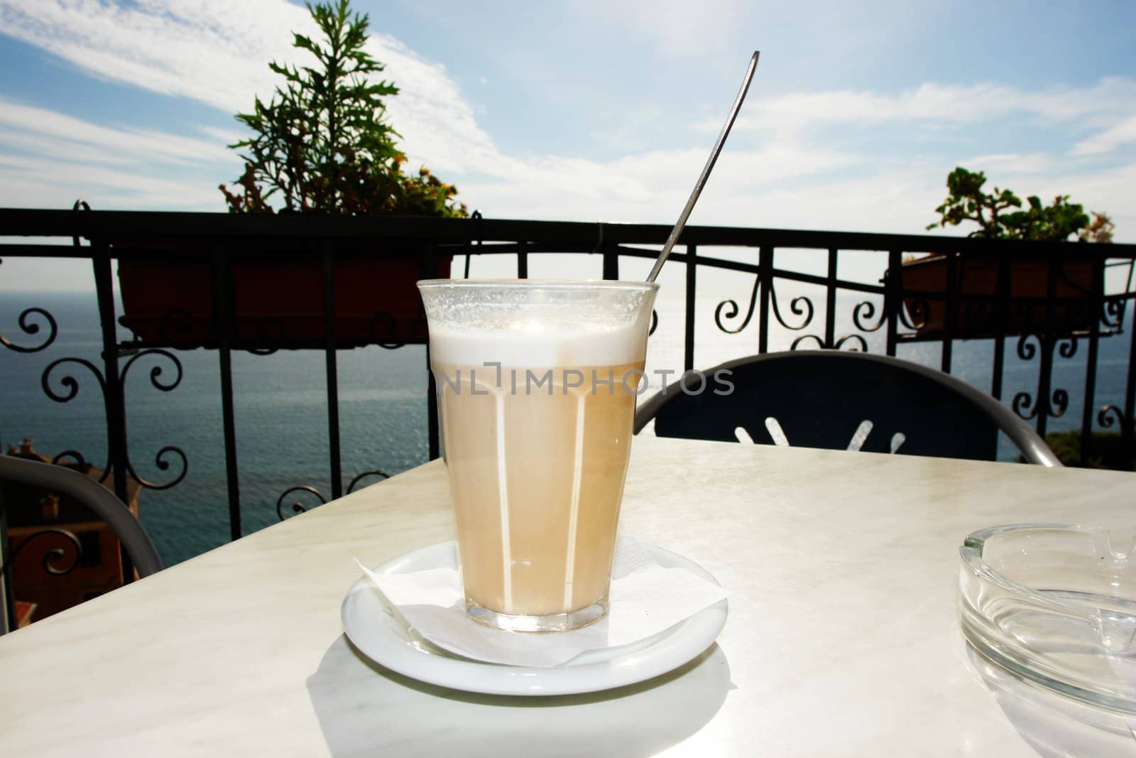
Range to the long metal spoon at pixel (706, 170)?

Looks like 13.4 inches.

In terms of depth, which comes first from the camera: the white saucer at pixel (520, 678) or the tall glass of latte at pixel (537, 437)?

The white saucer.

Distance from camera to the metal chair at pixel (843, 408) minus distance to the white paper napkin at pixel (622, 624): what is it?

The metal chair at pixel (843, 408) sits 20.7 inches further back.

